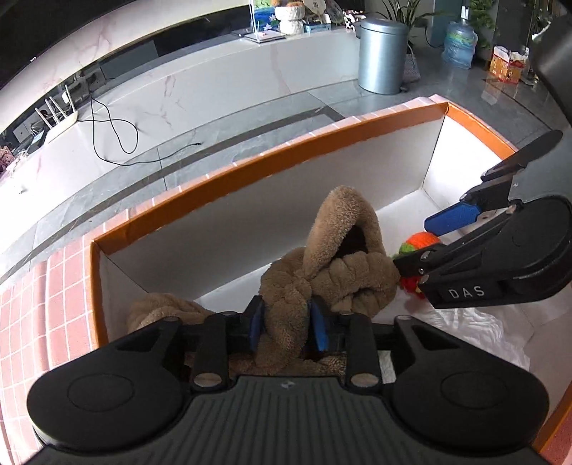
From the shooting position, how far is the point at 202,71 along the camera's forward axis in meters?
0.937

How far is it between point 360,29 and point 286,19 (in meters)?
0.368

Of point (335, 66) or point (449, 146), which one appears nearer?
point (449, 146)

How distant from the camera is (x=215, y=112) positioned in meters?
1.125

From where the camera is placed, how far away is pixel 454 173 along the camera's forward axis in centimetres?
22.6

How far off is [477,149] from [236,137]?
3.314 ft

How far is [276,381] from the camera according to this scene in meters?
0.060

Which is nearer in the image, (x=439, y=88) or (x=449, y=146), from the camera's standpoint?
(x=449, y=146)

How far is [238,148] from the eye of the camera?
1.014 metres

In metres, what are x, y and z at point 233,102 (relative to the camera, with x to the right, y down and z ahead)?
(-0.250, -0.640, 1.128)

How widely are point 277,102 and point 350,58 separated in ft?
1.658

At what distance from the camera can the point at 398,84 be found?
115.9 cm

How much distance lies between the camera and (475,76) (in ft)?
4.751

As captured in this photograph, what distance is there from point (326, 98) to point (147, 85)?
846mm

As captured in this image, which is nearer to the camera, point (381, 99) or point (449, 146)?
point (449, 146)

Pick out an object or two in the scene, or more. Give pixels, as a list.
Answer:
- orange toy (423, 239)
- brown plush toy (343, 250)

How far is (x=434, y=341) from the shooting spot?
0.075m

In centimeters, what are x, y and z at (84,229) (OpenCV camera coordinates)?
(-83.1, -3.5, 86.7)
